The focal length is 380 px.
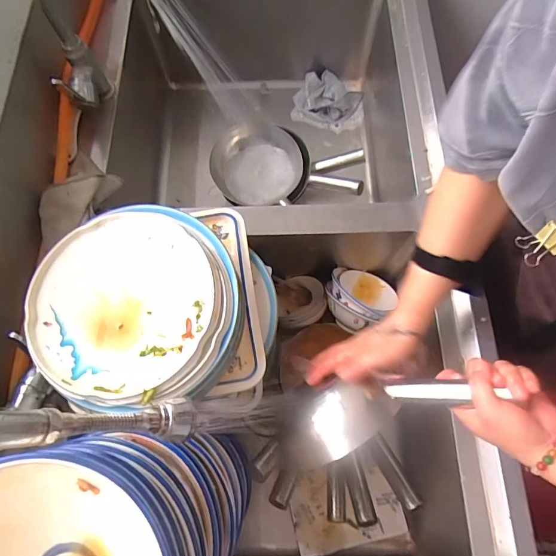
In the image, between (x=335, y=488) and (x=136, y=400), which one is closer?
(x=136, y=400)

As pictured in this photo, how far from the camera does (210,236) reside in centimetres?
47.0

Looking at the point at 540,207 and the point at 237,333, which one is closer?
the point at 540,207

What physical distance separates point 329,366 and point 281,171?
1.656ft

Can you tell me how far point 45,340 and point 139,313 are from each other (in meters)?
0.106

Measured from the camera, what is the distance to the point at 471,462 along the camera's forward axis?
487 millimetres

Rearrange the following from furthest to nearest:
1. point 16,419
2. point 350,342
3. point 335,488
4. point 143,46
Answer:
1. point 143,46
2. point 335,488
3. point 350,342
4. point 16,419

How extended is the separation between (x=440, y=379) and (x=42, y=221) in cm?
58.5

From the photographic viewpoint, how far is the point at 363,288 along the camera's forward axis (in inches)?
29.78

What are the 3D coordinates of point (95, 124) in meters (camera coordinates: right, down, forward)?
(-0.313, -0.265, 0.655)

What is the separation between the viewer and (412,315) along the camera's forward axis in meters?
0.454

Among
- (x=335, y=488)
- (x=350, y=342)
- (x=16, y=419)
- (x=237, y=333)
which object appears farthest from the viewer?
(x=335, y=488)

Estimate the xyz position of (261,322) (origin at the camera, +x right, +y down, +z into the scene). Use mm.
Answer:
(-22, 60, 513)

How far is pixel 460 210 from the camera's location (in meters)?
0.395

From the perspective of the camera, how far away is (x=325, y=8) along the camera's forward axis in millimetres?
783

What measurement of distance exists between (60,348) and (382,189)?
0.682 m

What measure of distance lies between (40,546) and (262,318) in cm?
31.7

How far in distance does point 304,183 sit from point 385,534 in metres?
0.683

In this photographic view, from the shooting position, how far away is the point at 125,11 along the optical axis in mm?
761

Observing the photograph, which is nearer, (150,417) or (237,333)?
(150,417)

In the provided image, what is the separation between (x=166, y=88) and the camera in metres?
0.925

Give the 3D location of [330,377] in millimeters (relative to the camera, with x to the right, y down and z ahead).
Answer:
(69, 130, 496)

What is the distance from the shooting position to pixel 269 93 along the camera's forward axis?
95.1cm
